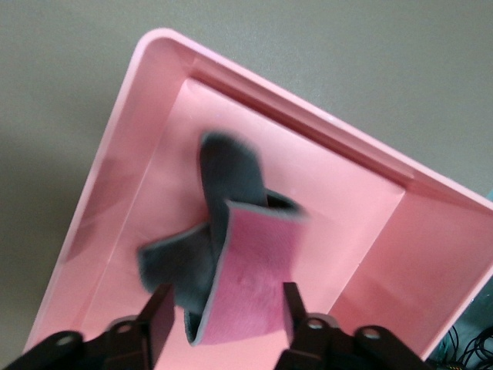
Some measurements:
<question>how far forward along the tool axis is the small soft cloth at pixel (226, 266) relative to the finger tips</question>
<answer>65 millimeters</answer>
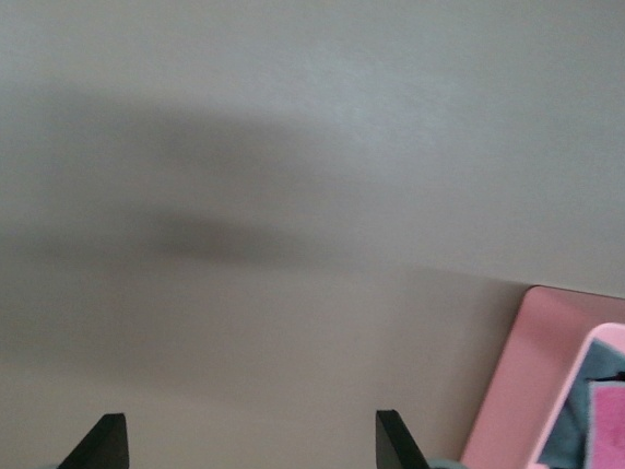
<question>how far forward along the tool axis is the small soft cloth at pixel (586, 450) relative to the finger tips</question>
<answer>236 millimeters</answer>
